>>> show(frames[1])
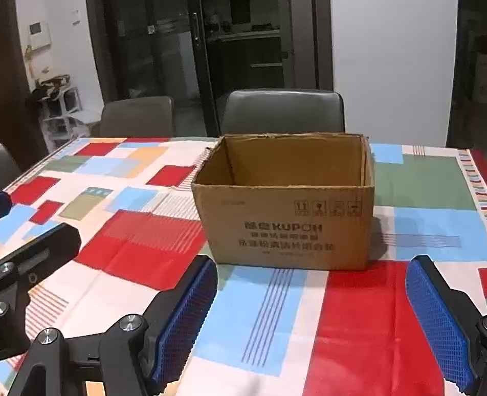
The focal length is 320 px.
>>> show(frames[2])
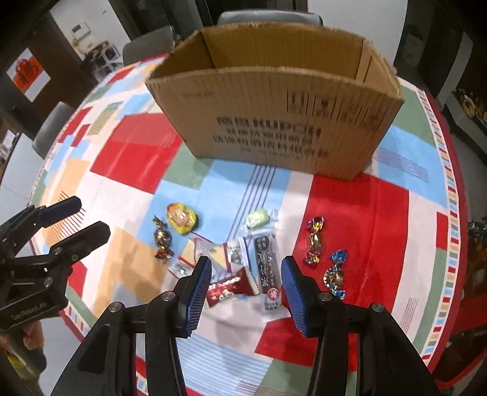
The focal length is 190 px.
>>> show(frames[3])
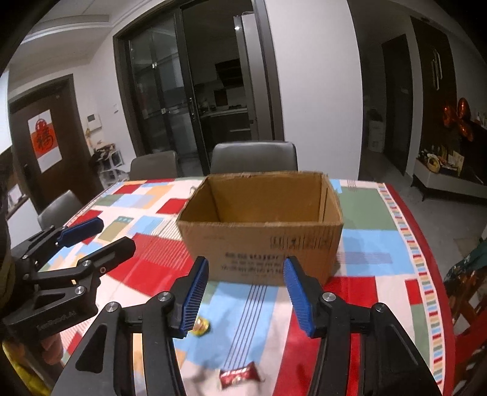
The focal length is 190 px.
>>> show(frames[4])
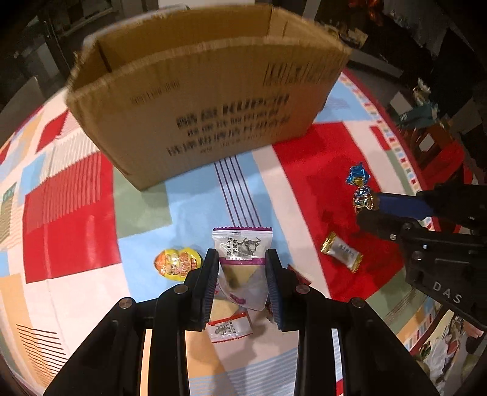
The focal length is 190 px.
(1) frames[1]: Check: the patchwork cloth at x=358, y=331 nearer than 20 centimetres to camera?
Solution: Nope.
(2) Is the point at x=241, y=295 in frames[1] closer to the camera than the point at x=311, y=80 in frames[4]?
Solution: Nope.
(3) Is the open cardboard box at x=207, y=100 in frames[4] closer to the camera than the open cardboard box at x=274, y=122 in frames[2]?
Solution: Yep.
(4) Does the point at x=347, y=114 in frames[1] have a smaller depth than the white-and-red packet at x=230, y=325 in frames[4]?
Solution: Nope.
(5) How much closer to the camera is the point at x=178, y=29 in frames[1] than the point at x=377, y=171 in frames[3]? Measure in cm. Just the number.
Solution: 47
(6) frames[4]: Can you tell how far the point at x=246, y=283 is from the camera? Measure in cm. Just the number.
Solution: 12
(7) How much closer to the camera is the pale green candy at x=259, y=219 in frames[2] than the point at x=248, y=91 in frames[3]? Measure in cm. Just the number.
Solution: 116
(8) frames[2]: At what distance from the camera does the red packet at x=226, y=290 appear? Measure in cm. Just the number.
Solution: 19
